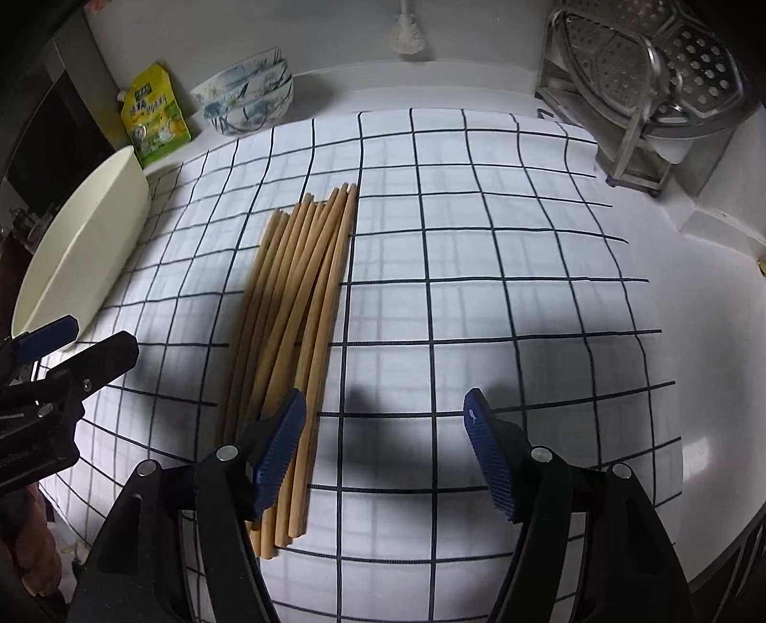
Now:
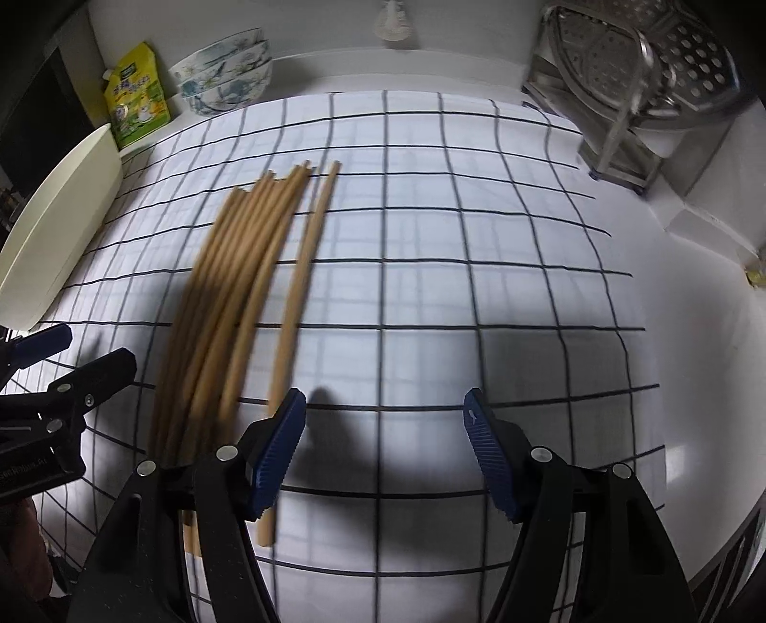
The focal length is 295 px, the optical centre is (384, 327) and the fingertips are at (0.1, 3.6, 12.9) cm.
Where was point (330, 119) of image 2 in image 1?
[360, 139]
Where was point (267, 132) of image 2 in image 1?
[299, 153]
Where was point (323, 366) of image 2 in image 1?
[381, 379]
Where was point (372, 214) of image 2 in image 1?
[413, 235]
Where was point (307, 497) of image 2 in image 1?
[371, 496]
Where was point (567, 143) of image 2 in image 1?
[584, 153]
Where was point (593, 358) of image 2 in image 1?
[615, 360]
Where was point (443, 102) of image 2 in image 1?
[466, 119]
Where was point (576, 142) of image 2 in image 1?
[593, 151]
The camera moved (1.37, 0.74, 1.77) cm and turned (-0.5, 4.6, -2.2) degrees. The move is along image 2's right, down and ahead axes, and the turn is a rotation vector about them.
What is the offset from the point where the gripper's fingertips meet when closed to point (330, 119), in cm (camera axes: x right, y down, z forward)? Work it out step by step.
In image 1: (360, 139)
Lens distortion: too large to triangulate
Depth by eye ≈ 20.8 cm
Right of the camera ≈ -4.8 cm
Down from the camera ≈ -18.2 cm
Offset = (right, down, depth) - fingertips = (-4.8, -18.2, 20.8) - (0.1, 3.6, 12.9) = (-4.9, -21.8, 7.9) cm
Between the fingers? no
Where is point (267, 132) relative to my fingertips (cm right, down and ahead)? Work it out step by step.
In image 1: (299, 153)
Lens distortion: too large to triangulate
Depth by eye ≈ 21.3 cm
Right of the camera ≈ -10.9 cm
Down from the camera ≈ -17.9 cm
Offset = (right, down, depth) - fingertips = (-10.9, -17.9, 21.3) - (0.1, 3.6, 12.9) = (-11.0, -21.5, 8.4) cm
Between the fingers? no
